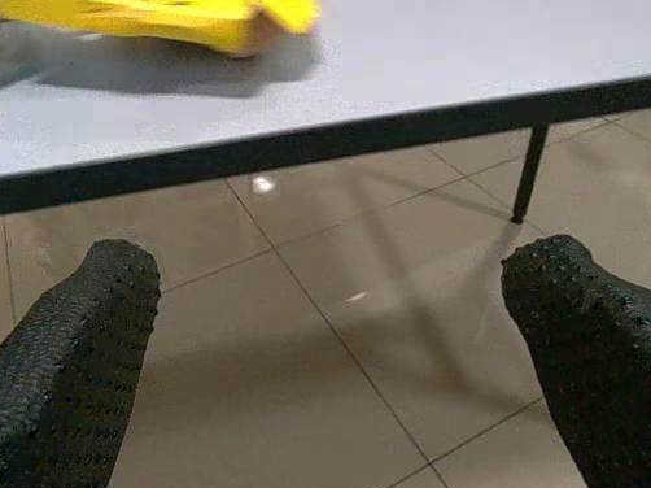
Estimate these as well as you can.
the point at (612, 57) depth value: 23.9 centimeters
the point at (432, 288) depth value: 103.7 centimeters
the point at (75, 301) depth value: 7.2 centimeters
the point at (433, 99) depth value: 21.4 centimeters
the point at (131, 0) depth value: 19.9 centimeters
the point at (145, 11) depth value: 19.4 centimeters
